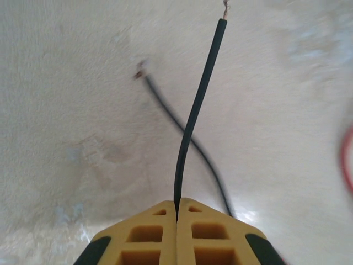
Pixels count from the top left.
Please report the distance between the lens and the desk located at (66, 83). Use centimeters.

~10.3 centimeters

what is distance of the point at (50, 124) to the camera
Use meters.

~0.104 meters

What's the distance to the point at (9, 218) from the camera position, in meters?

~0.105 meters

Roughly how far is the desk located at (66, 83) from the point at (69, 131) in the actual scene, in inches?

~0.9 inches

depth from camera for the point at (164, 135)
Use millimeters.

~112 millimeters

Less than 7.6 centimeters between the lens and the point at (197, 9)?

no

